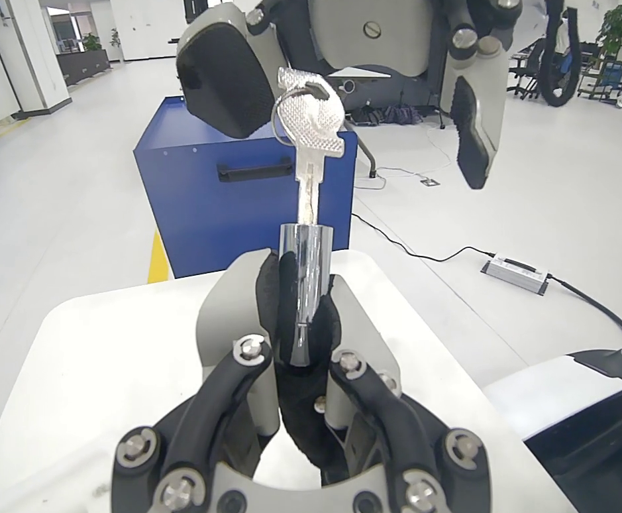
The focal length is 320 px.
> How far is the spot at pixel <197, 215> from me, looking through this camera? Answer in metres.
About 0.62 meters.
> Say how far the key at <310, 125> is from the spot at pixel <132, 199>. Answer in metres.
Roughly 2.58 meters in a straight line.
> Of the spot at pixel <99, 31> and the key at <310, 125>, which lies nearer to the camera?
That would be the key at <310, 125>.
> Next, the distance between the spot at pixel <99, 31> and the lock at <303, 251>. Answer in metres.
I get 8.14 meters.
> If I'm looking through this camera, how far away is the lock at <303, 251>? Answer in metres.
It's 0.12 meters away.
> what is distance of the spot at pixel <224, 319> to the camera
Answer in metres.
It's about 0.09 meters away.
